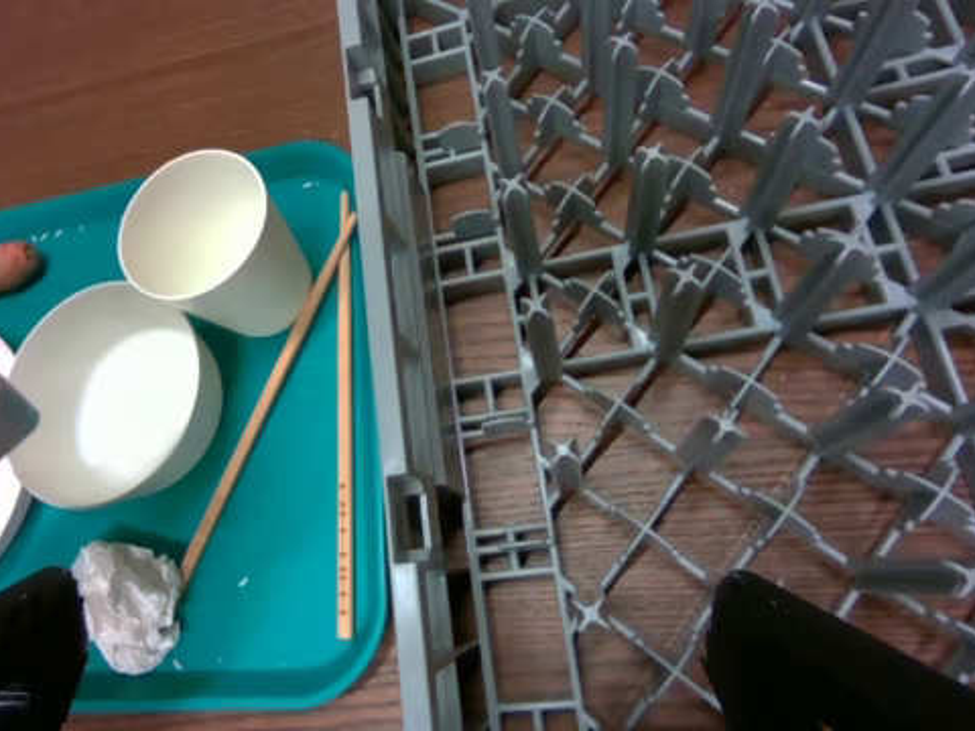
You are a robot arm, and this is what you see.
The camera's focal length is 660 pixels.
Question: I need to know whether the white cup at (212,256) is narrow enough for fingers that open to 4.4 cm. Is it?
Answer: no

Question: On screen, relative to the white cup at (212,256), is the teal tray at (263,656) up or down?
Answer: down

